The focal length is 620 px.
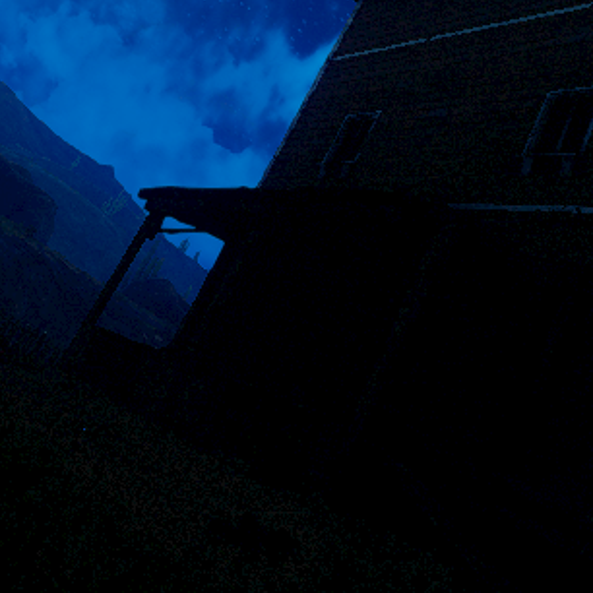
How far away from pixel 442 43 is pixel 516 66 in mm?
2023

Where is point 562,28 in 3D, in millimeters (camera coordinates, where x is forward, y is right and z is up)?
(10544, 4307, 4454)

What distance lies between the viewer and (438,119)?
1114 cm

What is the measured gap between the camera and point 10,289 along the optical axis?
25207 mm

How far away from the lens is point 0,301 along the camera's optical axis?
961 inches

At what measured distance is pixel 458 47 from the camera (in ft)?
38.8

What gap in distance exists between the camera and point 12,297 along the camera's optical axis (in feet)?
82.4

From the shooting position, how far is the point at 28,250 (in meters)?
28.0

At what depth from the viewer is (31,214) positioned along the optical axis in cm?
3789

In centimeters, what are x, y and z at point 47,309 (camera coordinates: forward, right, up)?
(2682, -1131, -56)

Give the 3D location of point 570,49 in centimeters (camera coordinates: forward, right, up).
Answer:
(1021, 427, 396)

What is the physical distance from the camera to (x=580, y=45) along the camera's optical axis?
10132 millimetres

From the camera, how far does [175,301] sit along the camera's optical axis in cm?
3990
